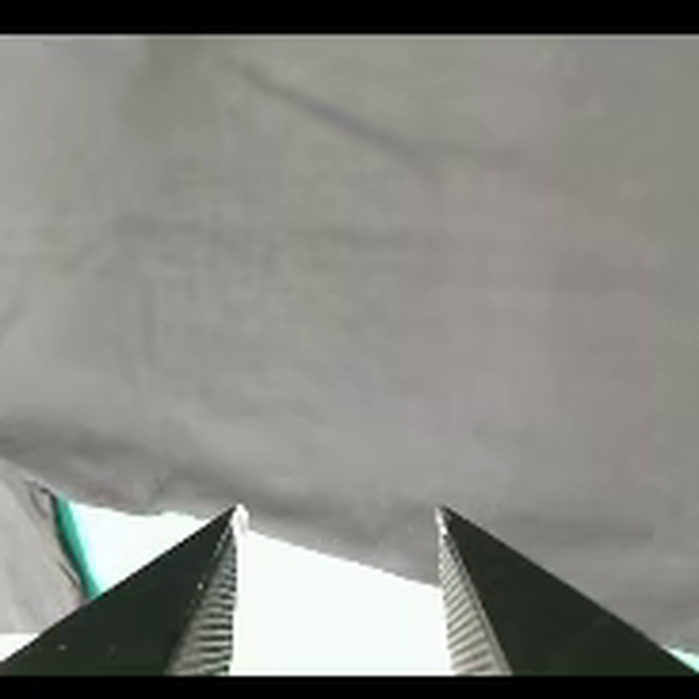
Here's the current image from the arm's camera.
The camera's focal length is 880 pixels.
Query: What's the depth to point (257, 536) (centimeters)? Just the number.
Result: 39.8
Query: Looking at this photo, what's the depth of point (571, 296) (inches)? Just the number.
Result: 11.6
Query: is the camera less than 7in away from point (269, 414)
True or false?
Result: false
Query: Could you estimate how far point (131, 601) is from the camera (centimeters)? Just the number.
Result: 11.9
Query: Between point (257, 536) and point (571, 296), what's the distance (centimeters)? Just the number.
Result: 18.6
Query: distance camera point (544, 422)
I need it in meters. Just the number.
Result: 0.314
